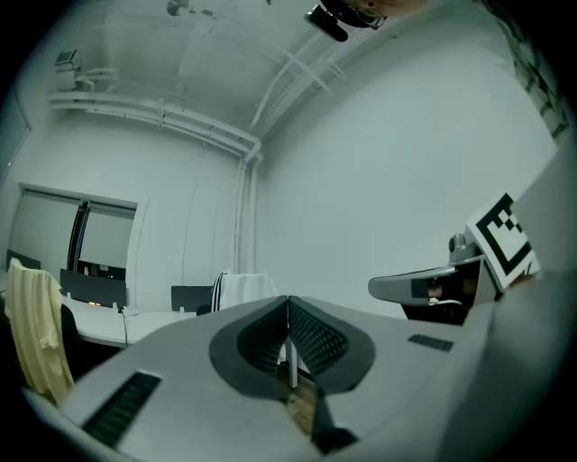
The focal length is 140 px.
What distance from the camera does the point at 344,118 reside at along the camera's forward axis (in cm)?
115.2

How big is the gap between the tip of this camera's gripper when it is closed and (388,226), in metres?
0.96

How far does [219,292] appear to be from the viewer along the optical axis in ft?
1.99

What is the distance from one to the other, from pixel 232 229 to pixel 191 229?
452 millimetres

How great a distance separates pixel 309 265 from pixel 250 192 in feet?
4.30

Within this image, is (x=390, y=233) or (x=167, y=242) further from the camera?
(x=167, y=242)

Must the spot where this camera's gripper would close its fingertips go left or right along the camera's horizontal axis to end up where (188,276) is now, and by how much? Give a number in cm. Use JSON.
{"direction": "left", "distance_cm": 100.7}

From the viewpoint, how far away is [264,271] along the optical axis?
1.74 metres

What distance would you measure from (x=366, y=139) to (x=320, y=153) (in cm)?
51.4

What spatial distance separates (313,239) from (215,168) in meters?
1.57

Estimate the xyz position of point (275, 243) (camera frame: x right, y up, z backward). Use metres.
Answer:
(-0.163, -0.177, -1.707)

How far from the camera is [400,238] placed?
0.73 metres

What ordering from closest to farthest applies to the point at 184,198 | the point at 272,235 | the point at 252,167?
the point at 184,198 → the point at 272,235 → the point at 252,167

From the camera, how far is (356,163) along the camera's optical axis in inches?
40.56

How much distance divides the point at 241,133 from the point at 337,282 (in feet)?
6.56

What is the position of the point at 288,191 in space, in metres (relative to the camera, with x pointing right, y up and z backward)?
(0.008, 0.468, -1.660)

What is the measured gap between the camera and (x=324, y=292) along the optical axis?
3.573 ft

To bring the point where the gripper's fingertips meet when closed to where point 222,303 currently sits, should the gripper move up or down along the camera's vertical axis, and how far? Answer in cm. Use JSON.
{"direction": "down", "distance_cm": 30.2}

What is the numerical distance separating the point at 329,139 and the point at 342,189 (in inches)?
25.66

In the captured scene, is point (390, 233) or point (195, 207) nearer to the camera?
point (390, 233)

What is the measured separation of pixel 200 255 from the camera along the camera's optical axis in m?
1.28

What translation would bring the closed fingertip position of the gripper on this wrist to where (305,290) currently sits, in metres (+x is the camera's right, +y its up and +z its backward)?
(0.155, -0.538, -1.138)

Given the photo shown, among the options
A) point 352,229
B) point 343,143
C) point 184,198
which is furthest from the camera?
point 184,198

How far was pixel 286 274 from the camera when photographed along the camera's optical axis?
4.834 feet

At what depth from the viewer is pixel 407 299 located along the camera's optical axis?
0.10m

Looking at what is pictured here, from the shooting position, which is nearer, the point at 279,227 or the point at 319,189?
the point at 319,189

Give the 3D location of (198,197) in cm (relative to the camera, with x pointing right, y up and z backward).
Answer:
(-104.8, 37.6, -140.7)
